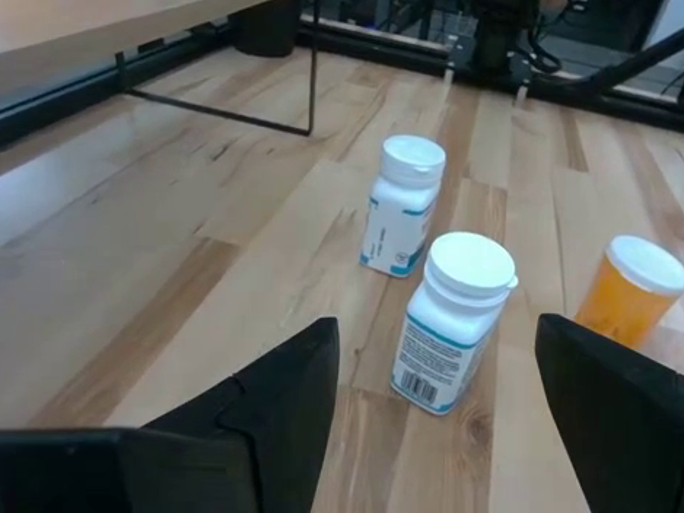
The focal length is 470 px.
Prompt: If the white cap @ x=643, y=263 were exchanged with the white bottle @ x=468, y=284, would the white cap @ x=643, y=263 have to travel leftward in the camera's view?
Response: yes

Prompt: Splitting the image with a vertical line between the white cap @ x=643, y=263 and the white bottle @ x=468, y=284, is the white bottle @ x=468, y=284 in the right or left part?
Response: left

